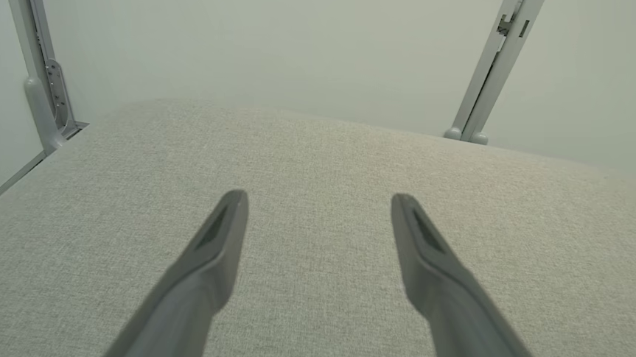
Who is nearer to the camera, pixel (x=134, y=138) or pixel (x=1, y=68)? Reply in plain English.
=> I'd say pixel (x=134, y=138).
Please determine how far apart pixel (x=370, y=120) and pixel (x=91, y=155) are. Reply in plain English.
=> About 640 mm apart.
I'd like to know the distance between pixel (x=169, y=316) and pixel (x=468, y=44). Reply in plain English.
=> Close to 847 mm.
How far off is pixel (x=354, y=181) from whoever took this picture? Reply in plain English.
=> Somewhere near 377 mm.
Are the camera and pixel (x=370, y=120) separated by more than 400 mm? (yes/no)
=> Yes
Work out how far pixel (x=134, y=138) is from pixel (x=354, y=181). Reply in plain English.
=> Roughly 253 mm.
